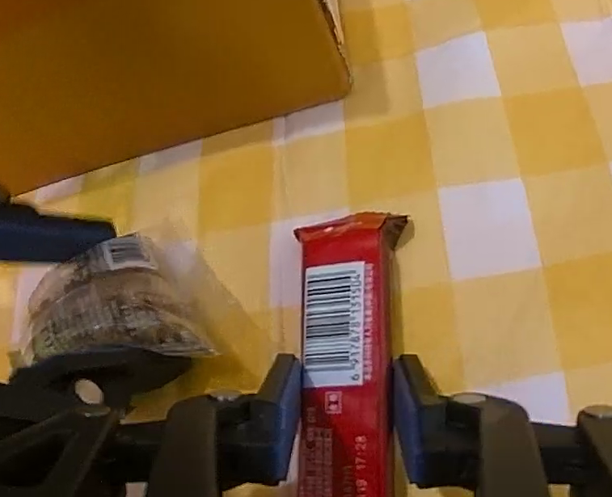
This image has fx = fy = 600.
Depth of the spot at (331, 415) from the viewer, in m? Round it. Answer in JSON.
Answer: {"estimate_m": 0.14}
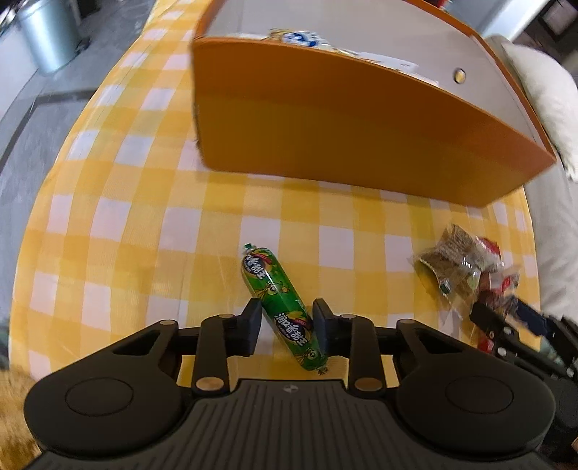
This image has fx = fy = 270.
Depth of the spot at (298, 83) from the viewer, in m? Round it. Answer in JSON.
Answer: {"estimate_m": 0.12}
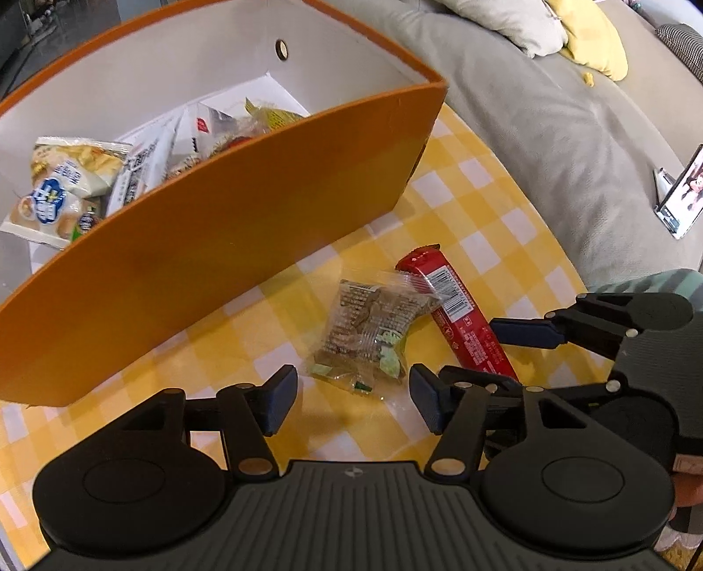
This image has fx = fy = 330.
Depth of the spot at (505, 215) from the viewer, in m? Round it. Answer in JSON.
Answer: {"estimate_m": 0.26}
